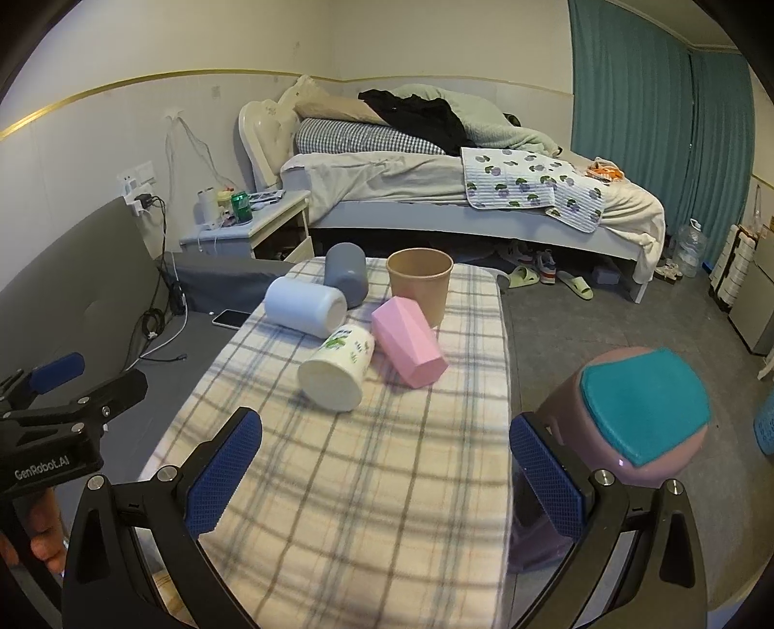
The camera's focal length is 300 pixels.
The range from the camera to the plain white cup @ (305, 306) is 14.9 inches.
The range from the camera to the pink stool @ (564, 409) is 15.4 inches.
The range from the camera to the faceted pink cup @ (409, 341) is 12.8 inches.
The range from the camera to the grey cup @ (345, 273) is 17.0 inches.
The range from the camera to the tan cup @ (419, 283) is 14.5 inches.
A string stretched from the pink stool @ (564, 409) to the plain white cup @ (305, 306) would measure 16.2 inches.
